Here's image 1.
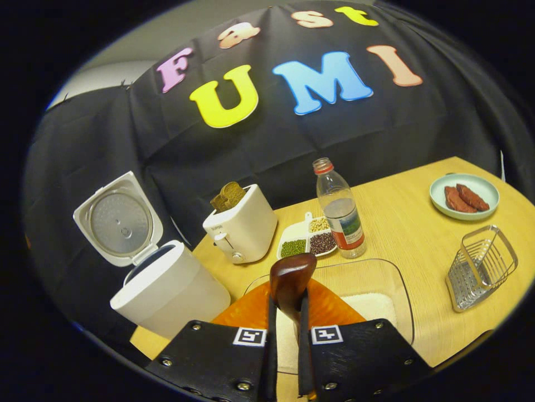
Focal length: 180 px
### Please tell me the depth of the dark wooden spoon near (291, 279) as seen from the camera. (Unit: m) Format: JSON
{"estimate_m": 0.093}

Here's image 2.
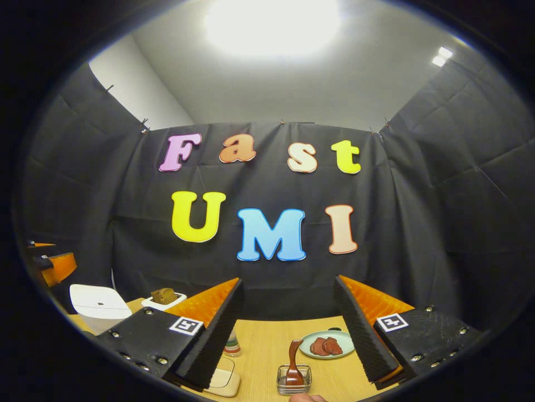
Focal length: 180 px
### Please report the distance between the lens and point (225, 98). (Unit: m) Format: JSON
{"estimate_m": 2.171}

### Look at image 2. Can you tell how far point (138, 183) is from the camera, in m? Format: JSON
{"estimate_m": 0.969}

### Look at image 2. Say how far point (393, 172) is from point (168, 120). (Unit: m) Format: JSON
{"estimate_m": 2.811}

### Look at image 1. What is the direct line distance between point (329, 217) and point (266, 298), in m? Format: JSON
{"estimate_m": 0.231}

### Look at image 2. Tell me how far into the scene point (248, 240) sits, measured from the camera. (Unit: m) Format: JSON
{"estimate_m": 0.904}

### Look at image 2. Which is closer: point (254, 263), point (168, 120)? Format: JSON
{"estimate": "point (254, 263)"}

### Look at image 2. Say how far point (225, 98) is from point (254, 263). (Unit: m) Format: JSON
{"estimate_m": 2.486}

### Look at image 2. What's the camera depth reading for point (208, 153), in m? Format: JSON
{"estimate_m": 1.111}

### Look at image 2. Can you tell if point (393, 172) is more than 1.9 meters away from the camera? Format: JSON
{"estimate": false}

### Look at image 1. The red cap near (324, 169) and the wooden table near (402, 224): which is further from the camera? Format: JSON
{"estimate": "wooden table"}

